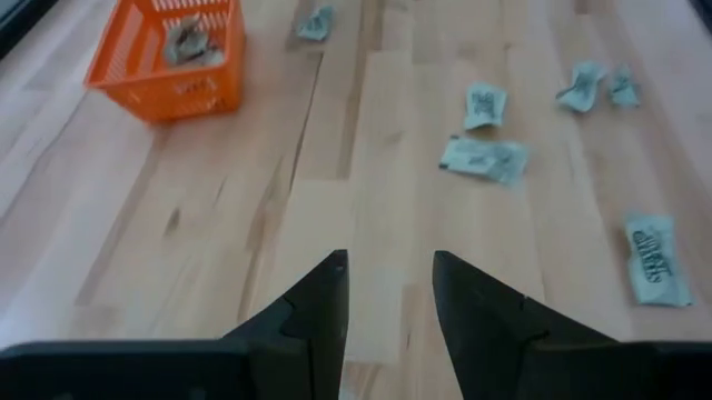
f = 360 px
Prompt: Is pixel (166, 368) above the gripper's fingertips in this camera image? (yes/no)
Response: No.

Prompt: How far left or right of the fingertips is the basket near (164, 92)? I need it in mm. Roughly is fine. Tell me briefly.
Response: 168 millimeters left to line up with the basket near (164, 92).

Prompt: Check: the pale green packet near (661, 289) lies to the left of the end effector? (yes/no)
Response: No

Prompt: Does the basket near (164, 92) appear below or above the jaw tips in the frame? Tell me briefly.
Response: In the frame, the basket near (164, 92) is above the jaw tips.

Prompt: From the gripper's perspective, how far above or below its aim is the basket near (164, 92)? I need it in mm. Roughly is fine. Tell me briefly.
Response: Looks like 41 millimeters up.

